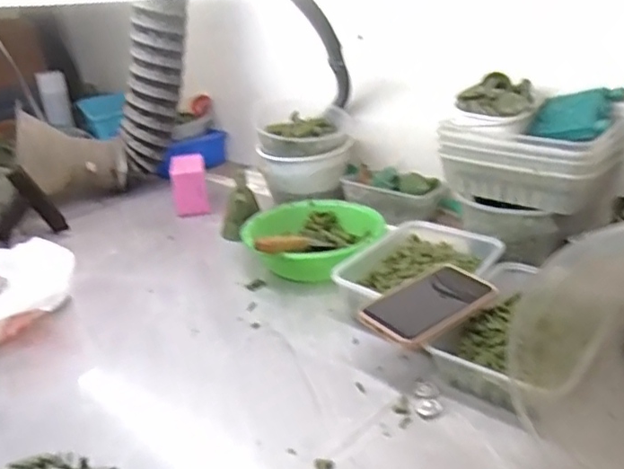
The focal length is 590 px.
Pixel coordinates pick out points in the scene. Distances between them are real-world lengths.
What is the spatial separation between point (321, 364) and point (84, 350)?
30.7 centimetres

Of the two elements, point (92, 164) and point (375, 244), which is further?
point (92, 164)

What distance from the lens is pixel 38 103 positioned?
5.028ft

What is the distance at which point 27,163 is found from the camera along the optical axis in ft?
3.48

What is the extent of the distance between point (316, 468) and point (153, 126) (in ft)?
2.73

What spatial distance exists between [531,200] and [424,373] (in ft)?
0.92

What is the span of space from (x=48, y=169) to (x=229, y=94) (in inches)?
16.36

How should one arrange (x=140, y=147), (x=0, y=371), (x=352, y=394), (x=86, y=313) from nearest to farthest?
(x=352, y=394), (x=0, y=371), (x=86, y=313), (x=140, y=147)

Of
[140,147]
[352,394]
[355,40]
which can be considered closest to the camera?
[352,394]

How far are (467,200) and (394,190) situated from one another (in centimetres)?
15.6

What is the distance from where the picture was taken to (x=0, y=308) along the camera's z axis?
68.6 cm

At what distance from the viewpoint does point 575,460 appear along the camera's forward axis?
47.6 cm

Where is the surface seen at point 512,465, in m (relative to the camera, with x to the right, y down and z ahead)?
(0.169, 0.195, 0.495)

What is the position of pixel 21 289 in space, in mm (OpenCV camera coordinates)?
(-347, 66, 702)

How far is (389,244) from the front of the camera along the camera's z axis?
78.4 cm

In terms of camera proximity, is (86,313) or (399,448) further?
(86,313)

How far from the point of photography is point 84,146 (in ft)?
3.63

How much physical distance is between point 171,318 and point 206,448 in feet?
0.76

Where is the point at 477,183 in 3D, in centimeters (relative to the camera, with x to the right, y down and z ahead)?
(22.3, -6.9, 79.3)

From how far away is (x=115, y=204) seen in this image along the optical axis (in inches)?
45.98

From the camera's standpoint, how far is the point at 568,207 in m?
0.73

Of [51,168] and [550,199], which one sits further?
[51,168]

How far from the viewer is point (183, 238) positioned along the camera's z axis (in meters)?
1.00
